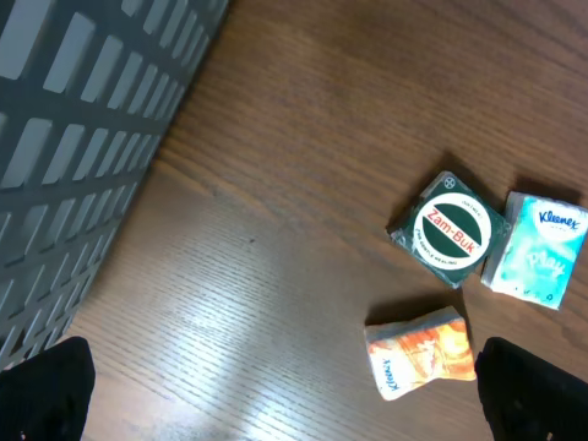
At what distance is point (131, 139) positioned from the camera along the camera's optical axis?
236mm

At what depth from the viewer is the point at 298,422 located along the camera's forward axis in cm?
33.7

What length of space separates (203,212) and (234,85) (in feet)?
0.340

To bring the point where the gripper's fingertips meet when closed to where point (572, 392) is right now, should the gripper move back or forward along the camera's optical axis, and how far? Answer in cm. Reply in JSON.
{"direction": "back", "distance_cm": 2.6}

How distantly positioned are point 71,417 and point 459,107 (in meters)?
0.309

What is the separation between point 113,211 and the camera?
0.272 meters

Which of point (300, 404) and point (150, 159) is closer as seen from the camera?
point (150, 159)

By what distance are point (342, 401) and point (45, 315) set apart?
0.235 m

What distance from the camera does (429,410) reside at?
332 millimetres

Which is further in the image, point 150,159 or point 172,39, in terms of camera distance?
point 150,159

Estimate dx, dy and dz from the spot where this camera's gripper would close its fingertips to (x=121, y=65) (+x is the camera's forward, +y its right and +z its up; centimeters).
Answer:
(8.1, -7.4, 10.4)

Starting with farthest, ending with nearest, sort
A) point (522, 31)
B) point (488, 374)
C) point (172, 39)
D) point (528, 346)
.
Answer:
point (528, 346) → point (522, 31) → point (172, 39) → point (488, 374)

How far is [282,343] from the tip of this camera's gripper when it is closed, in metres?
0.245

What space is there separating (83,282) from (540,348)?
36.0 centimetres

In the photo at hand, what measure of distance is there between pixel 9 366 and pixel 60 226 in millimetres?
93

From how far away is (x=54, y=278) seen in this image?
0.225 m

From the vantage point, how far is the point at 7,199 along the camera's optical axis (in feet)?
0.462

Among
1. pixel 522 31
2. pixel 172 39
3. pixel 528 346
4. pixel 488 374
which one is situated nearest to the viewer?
pixel 488 374

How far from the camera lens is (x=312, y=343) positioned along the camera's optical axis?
32.9 cm

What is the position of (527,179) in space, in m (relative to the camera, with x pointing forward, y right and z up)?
(0.310, 0.179, 0.031)

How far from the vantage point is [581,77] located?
30.1cm

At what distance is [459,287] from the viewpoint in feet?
1.051

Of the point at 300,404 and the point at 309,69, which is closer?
the point at 309,69

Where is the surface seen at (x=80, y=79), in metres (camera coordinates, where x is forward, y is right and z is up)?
(0.149, -0.082, 0.054)

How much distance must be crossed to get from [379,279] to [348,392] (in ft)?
0.327

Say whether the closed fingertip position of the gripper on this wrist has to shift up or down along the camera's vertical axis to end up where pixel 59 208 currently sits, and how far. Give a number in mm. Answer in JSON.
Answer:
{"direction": "up", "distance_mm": 40}

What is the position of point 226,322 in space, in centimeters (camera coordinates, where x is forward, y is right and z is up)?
(33.0, -5.7, -8.5)
